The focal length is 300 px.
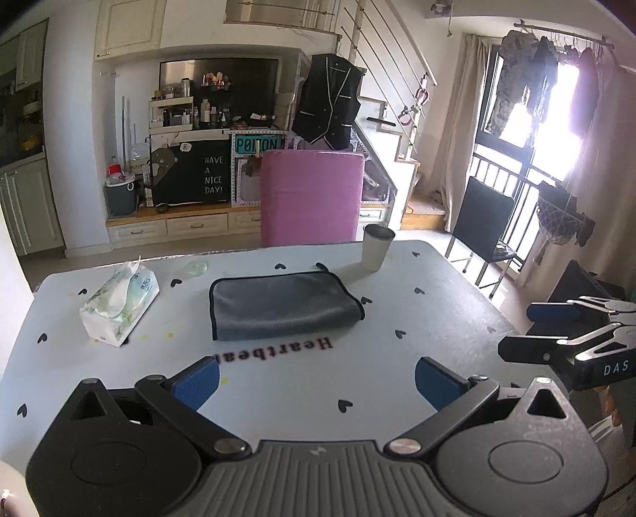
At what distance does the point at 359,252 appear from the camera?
839mm

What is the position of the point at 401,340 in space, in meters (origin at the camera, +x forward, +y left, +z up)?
(0.583, -0.173, -0.103)

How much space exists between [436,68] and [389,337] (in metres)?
3.04

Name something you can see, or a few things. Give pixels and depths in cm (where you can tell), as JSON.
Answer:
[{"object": "grey towel", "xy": [283, 306], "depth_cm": 60.7}, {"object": "small clear lid", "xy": [195, 269]}, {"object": "tissue pack", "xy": [119, 304], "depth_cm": 46.6}, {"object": "white table", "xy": [417, 318], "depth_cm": 64.4}, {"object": "paper cup", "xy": [376, 249], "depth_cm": 72.7}]

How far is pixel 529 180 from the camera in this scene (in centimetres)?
209.3

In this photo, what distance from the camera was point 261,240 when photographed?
2.17m

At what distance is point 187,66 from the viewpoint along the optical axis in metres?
1.66

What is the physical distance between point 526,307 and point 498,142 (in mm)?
1631

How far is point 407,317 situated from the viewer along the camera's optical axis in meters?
0.64

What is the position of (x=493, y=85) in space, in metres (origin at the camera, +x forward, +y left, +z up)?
(2.084, -1.812, 2.095)

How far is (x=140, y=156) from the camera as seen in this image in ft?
6.58

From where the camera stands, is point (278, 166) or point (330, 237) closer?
point (278, 166)

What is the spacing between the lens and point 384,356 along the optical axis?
545mm

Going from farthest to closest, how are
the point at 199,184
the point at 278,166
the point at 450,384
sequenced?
the point at 199,184, the point at 278,166, the point at 450,384

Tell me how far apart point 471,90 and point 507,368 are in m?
3.03

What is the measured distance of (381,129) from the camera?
6.898ft

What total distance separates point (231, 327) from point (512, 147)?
2.99 meters

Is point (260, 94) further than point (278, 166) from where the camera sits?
Yes
